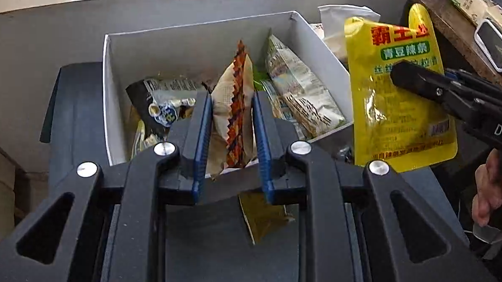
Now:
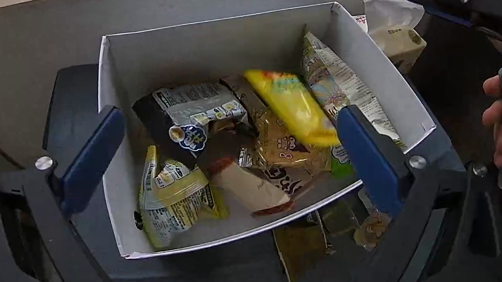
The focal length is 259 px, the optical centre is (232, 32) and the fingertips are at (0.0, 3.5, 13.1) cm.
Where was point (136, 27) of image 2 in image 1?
[131, 28]
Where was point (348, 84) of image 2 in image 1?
[304, 78]
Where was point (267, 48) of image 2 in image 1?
[238, 47]
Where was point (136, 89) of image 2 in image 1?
[130, 76]
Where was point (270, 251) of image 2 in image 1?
[238, 213]
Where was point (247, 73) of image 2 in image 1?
[220, 67]
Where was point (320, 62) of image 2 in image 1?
[281, 59]
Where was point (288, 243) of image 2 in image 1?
[251, 207]
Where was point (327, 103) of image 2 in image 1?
[286, 92]
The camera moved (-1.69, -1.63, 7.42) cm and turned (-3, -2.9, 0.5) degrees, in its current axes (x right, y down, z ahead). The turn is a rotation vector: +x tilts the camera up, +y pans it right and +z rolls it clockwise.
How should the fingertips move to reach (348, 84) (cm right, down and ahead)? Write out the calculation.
In image 1: (304, 78)
Lens distortion: too large to triangulate
Estimated depth ≈ 27.8 cm
Right of the camera ≈ 13.7 cm
Down from the camera ≈ 6.1 cm
From the fingertips = (right, down, depth) - fingertips = (13.7, 6.1, 27.8) - (0.0, 3.5, 13.1) = (13.7, 2.6, 14.7) cm
Between the fingers? no
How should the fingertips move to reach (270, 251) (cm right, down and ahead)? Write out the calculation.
In image 1: (238, 213)
Lens distortion: too large to triangulate
Estimated depth ≈ 19.4 cm
Right of the camera ≈ 3.9 cm
Down from the camera ≈ 22.7 cm
From the fingertips = (right, down, depth) - fingertips = (3.9, 22.7, 19.4) - (0.0, 3.5, 13.1) = (3.9, 19.2, 6.3) cm
Between the fingers? no
